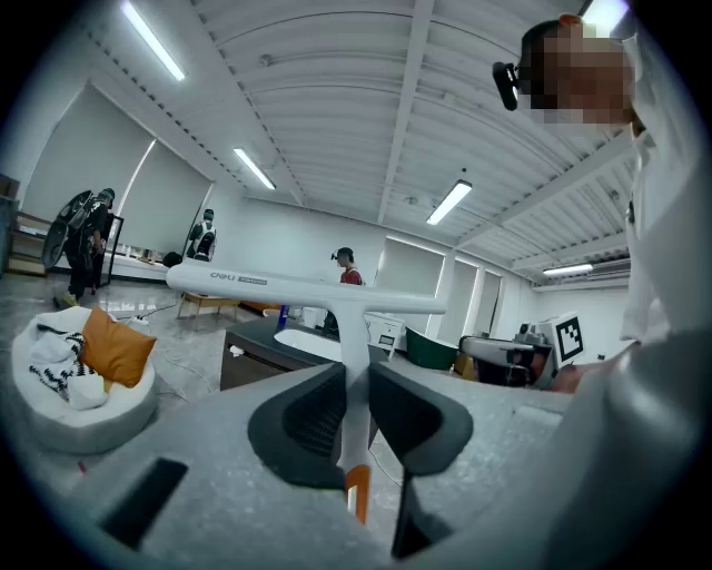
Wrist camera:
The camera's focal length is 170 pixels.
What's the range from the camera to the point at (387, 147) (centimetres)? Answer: The camera is 177.3 centimetres from the point at (387, 147).
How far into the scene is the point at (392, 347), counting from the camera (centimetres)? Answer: The camera is 318.2 centimetres from the point at (392, 347).
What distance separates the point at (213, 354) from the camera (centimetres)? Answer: 139.9 centimetres, roughly.
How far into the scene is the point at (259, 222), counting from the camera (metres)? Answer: I'd say 3.953 metres.
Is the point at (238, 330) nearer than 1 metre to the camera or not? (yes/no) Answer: Yes
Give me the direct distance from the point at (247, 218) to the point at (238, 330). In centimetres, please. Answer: 448.7 centimetres
